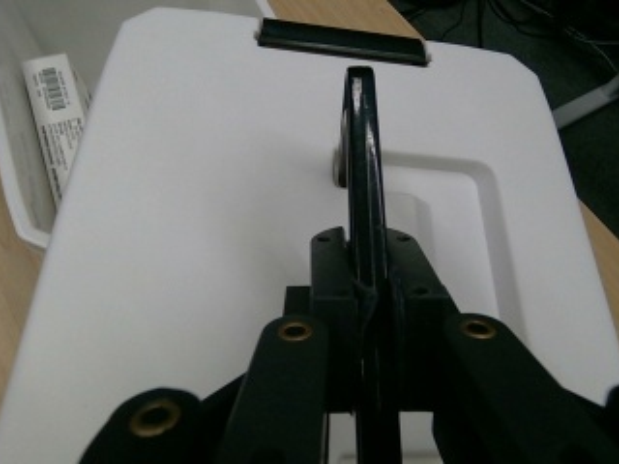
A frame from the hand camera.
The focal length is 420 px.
- Is the separation between pixel x=366, y=290 and the camera under 170 millimetres? Return a boolean.
- True
- With pixel x=465, y=381 as zero, what's the depth of pixel x=482, y=35, in mm?
- Approximately 1479 millimetres
- Does pixel x=590, y=22 fall at a range of less than 1000 millimetres from the camera? Return a boolean.
- False
